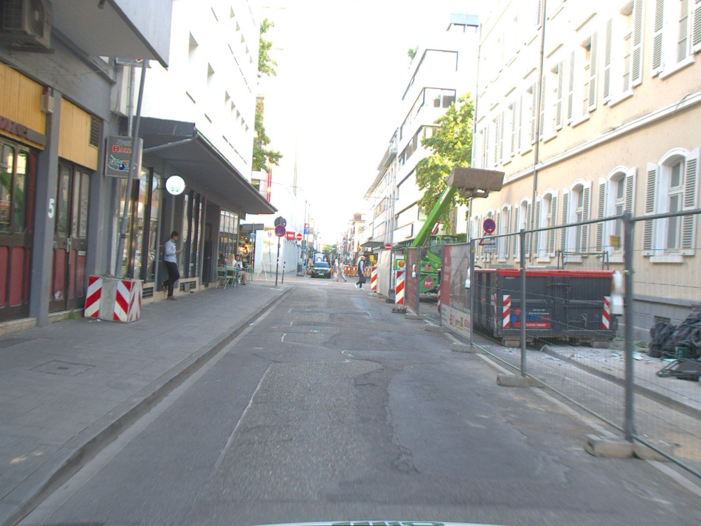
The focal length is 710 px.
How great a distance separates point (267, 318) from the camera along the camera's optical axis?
729 inches

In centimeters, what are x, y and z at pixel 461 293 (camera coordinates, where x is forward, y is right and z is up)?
(1442, 227, -59)

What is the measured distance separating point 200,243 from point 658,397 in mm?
17799

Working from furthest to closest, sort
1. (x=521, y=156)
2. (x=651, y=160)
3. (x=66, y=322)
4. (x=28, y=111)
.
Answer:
(x=521, y=156) → (x=651, y=160) → (x=66, y=322) → (x=28, y=111)

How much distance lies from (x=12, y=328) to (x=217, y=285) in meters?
17.9

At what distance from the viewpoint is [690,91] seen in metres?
14.5

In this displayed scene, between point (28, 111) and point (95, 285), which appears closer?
point (28, 111)

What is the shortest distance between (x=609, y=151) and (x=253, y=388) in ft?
44.8

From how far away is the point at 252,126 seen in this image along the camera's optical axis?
117 ft

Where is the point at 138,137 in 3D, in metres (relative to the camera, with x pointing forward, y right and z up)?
(13.44, -4.03, 2.28)

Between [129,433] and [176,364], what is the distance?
3038 millimetres

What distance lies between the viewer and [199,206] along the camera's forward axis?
2359 centimetres

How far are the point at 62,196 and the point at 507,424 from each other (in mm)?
9935

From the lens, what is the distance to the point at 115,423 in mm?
6146

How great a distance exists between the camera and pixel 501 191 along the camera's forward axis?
30.2 metres

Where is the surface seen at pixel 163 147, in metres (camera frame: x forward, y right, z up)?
(15.96, -4.22, 2.49)

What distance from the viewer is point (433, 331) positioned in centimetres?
1645

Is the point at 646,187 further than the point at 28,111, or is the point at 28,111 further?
the point at 646,187

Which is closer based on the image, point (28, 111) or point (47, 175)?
point (28, 111)

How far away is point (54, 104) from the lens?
1101 cm

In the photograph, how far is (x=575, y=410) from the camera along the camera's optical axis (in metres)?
8.04

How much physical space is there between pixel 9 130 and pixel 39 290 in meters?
2.59

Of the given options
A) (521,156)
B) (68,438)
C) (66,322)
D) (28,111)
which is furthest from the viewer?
(521,156)
